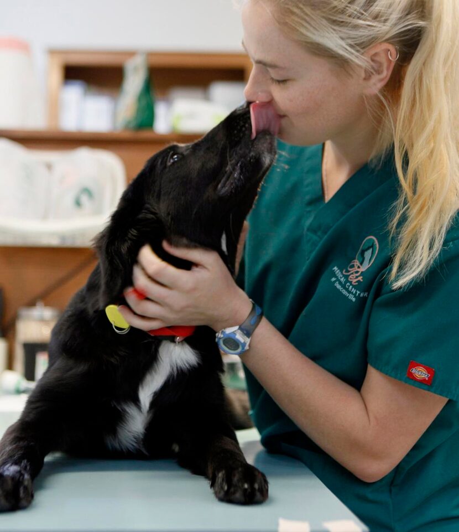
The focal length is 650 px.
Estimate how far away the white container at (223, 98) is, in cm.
319.9
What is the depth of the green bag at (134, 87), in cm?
277.1
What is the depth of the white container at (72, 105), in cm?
336.1
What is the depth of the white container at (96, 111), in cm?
331.6
